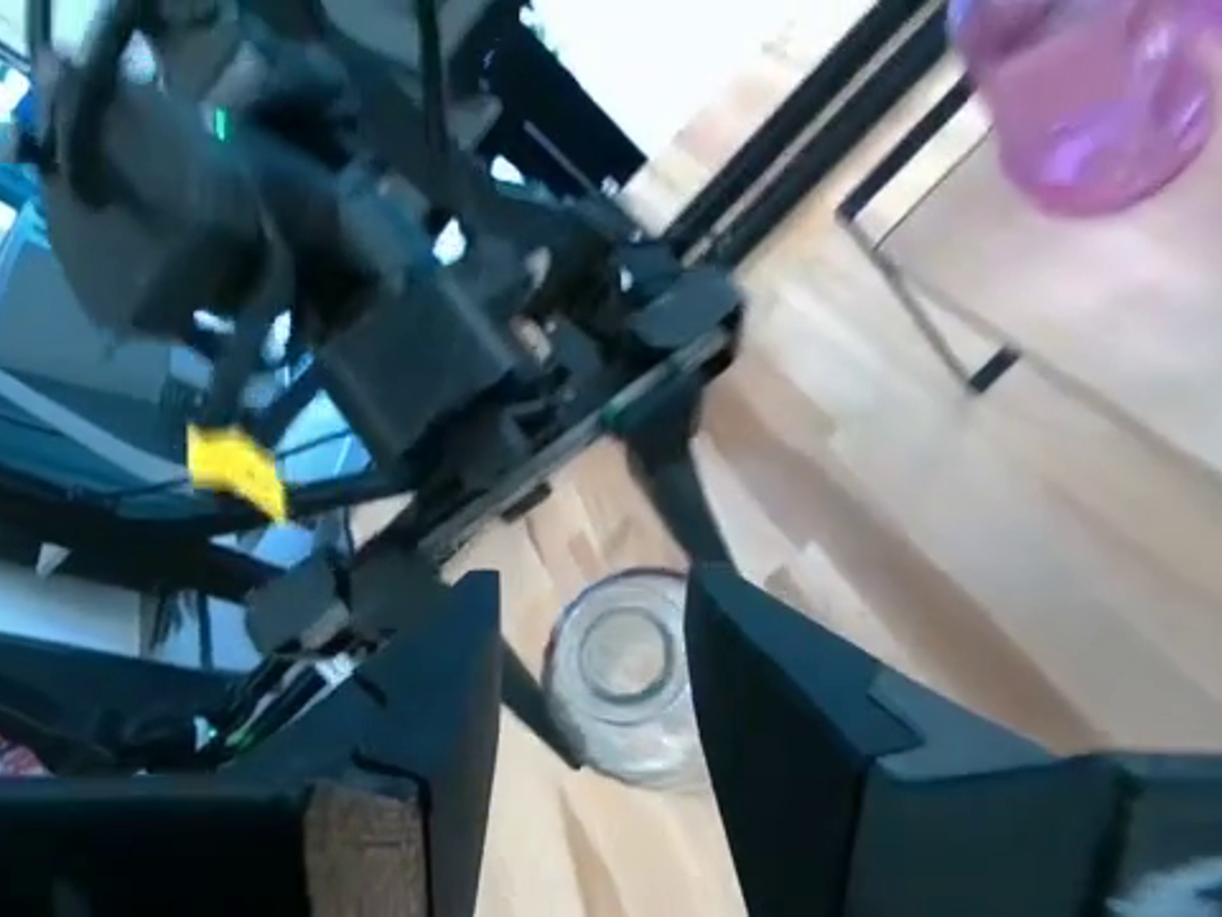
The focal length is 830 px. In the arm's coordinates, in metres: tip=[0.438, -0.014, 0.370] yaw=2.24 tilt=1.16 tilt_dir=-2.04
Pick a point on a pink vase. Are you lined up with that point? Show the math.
Pink vase: at (1085, 64)
Spot straight below the gripper: (1204, 905)
Error right in the image ~ 0.095 m (measured parallel to the ground, though from here the point appears left of the landing spot)
Error up in the image ~ 0.214 m
Image right, in the arm's axes = (cos(yaw), sin(yaw)) = (cos(2.24), sin(2.24)) = (-0.620, 0.784)
Image up, in the arm's axes = (-sin(yaw), cos(yaw)) = (-0.784, -0.620)
Move = error right * image right + error up * image up = 0.095 * (-0.620, 0.784) + 0.214 * (-0.784, -0.620) = (-0.227, -0.058) m
Goal = tip + move = (0.438, -0.014) + (-0.227, -0.058) = (0.211, -0.072) m
Length of the move = sqrt((-0.227)**2 + (-0.058)**2) = 0.234 m
Lined up (within 0.02 m)? 0.234 >= 0.02, so no
